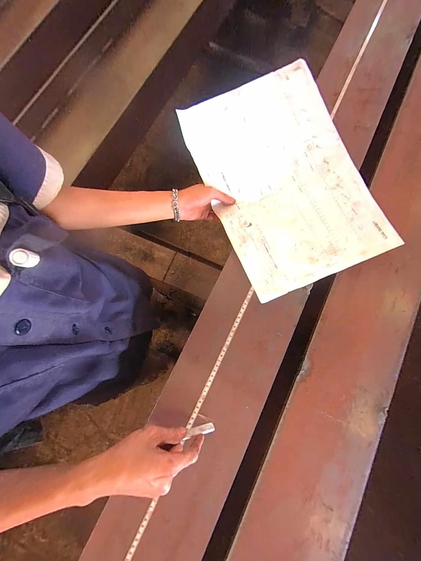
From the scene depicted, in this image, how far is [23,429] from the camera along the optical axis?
336 millimetres

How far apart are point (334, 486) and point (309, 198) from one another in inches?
21.23

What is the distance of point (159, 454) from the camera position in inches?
11.31

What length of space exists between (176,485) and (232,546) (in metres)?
0.131

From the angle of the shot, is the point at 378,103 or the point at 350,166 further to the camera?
the point at 378,103

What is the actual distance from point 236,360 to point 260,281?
0.161m

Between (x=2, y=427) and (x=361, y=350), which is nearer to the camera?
(x=2, y=427)

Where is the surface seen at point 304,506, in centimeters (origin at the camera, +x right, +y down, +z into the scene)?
(16.5, 39.5, 37.7)

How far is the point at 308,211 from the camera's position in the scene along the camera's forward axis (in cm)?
43.9

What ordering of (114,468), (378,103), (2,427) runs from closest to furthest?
(2,427)
(114,468)
(378,103)

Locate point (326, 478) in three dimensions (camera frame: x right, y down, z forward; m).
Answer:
(0.207, 0.354, 0.385)

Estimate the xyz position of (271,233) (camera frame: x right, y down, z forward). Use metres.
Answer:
(0.124, -0.095, 0.435)

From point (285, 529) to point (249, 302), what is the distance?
39.0 cm

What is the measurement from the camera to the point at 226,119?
434 mm

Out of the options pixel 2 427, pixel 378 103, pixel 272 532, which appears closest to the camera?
pixel 2 427

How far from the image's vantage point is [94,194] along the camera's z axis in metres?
0.373

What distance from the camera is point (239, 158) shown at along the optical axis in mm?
446

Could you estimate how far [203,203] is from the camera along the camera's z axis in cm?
42.5

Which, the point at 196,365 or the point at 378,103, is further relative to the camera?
the point at 378,103

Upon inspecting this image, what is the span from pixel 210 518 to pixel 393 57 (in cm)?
108.1

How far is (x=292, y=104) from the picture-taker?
43.5 centimetres

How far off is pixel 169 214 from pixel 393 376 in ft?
1.746

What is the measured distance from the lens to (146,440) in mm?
294
